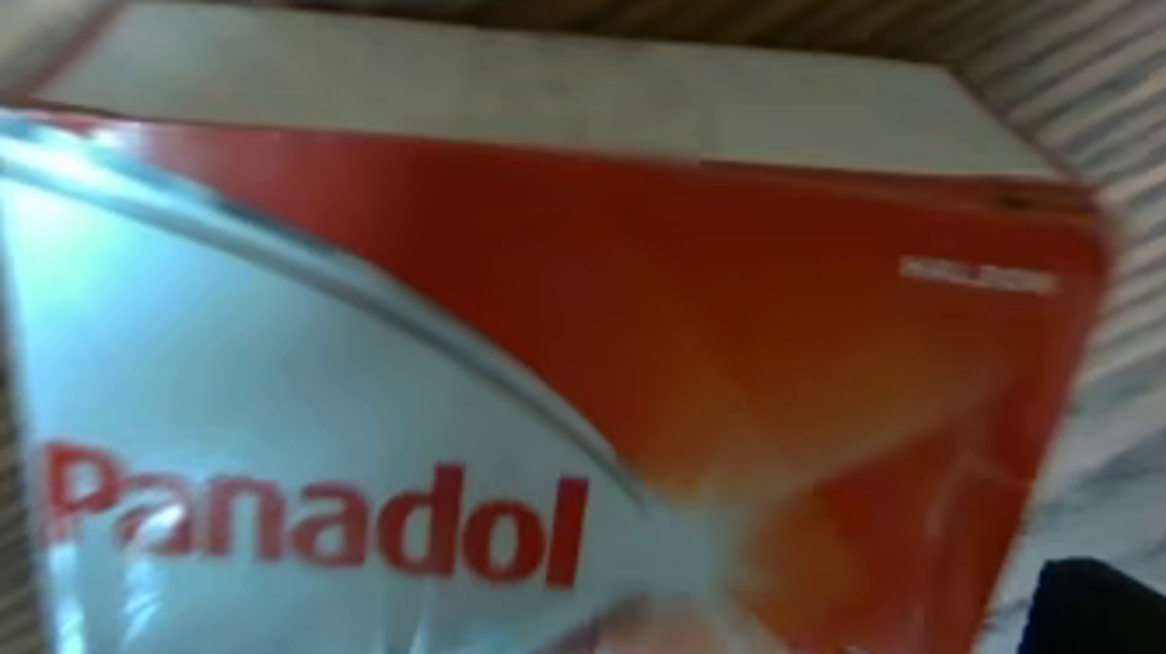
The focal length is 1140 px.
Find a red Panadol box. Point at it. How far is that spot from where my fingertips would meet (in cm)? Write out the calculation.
Where the fingertips would meet: pixel (463, 625), depth ≈ 9.5 cm
Red Panadol box: pixel (551, 337), depth ≈ 7.6 cm
Ahead = object depth − fingertip depth = 7.6 − 9.5 = -1.9 cm
Right of the fingertips ≈ 0.6 cm
Down from the fingertips ≈ -2.6 cm
Distance = √(ahead² + right² + down²) = √((-1.9)² + 0.6² + (-2.6)²) = 3.3 cm
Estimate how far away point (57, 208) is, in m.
0.07
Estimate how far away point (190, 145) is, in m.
0.07
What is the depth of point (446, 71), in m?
0.09
